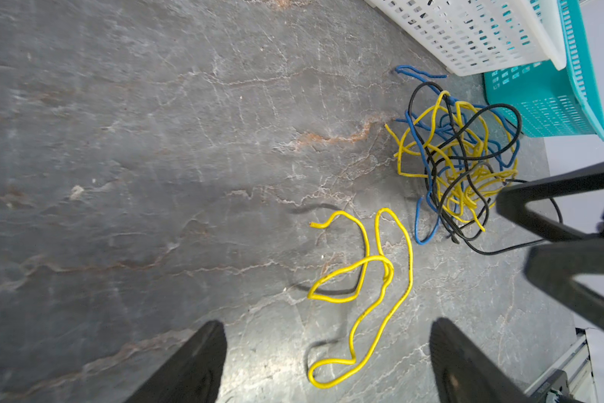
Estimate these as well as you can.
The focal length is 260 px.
The teal basket seen at 556,101 lies roughly 442 millimeters from the fingertips.
In the gripper's forward direction, the gap from the tips to the white basket seen at 480,13 measures 212 millimeters.
The TCP must translate sideways to align with the white basket seen at 480,13, by 145 millimeters to the right.
